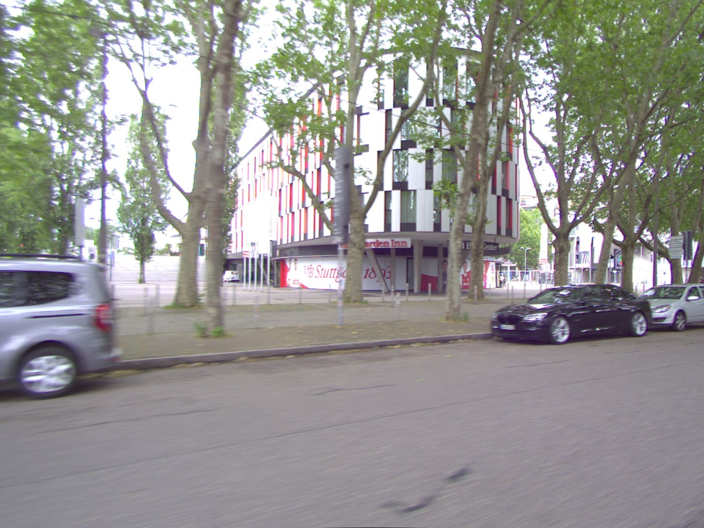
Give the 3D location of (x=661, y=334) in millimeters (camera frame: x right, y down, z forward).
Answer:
(8230, 1789, 11065)

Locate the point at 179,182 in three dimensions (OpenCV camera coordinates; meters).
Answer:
(-6.35, -2.89, 16.44)

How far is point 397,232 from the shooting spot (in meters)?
34.2

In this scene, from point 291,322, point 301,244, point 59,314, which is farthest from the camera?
point 301,244

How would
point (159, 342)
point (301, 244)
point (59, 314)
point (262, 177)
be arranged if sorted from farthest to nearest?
1. point (262, 177)
2. point (301, 244)
3. point (159, 342)
4. point (59, 314)

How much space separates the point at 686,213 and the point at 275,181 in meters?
41.3

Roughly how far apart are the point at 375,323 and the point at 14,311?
8372mm

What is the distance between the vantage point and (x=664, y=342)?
9.42 metres

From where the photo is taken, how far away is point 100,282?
6.38 meters

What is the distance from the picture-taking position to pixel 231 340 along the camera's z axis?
9.41 meters

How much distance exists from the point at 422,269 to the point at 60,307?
3940 centimetres

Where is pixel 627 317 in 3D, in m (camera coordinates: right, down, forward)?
(7.55, 1.41, 11.46)

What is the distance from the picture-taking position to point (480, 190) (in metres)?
21.3

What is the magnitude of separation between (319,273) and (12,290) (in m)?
38.3

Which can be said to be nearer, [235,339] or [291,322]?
[235,339]

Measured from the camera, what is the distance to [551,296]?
12578 mm

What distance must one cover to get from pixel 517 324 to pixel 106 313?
8.66 metres

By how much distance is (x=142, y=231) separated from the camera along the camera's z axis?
200ft

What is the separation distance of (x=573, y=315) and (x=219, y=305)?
28.2 feet

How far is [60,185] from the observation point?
34.9 metres

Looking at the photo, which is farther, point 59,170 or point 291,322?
point 59,170

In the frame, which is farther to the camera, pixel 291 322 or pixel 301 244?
pixel 301 244

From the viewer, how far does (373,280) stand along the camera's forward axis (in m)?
42.0
